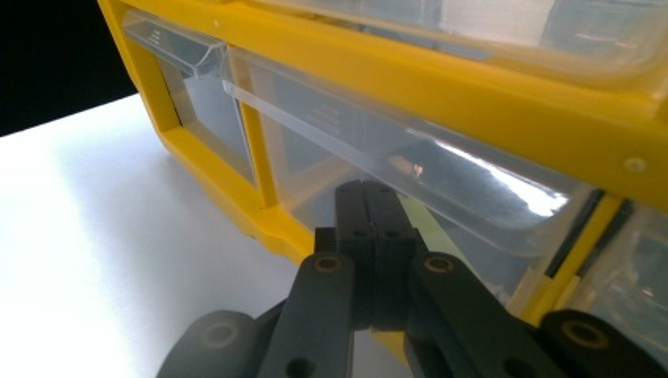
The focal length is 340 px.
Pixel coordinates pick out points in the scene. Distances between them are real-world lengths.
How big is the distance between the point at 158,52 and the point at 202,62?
47 mm

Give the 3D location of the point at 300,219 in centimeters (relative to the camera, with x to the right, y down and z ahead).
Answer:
(-1.6, 1.5, 16.5)

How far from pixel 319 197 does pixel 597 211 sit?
9.2 cm

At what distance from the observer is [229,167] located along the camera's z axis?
8.03 inches

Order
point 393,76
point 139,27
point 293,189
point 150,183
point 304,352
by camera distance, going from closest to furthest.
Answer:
point 304,352 < point 393,76 < point 293,189 < point 139,27 < point 150,183

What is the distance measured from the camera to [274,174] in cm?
16.1

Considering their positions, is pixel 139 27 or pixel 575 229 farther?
pixel 139 27

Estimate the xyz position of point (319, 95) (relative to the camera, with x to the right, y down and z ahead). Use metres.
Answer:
(-0.004, -0.027, 0.099)

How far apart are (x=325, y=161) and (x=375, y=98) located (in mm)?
37

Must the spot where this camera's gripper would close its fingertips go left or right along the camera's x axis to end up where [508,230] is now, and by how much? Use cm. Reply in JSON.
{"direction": "right", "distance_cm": 2.7}

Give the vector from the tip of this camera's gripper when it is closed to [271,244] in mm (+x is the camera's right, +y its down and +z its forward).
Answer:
(-39, 21, 55)

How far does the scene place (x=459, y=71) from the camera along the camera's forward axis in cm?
6.3

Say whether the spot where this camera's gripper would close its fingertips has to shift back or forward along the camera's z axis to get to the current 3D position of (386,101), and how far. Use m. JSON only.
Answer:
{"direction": "back", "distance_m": 0.035}

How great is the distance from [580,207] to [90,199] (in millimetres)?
263

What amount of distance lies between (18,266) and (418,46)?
0.756ft

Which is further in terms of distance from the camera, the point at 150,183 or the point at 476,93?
the point at 150,183

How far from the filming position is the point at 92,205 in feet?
0.723

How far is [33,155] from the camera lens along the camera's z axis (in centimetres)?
27.0

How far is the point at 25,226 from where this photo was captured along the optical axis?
20.8 centimetres

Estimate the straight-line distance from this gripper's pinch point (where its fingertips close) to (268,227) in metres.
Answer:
0.069

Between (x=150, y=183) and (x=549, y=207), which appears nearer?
(x=549, y=207)

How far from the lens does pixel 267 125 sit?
14.3 centimetres

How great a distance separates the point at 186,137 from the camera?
23.5 cm

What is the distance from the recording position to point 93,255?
18.8 centimetres

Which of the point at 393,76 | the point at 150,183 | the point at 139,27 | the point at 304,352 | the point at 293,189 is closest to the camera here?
the point at 304,352

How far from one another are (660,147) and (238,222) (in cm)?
17.8

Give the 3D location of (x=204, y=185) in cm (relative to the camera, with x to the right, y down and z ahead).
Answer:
(-8.1, -0.2, 21.3)
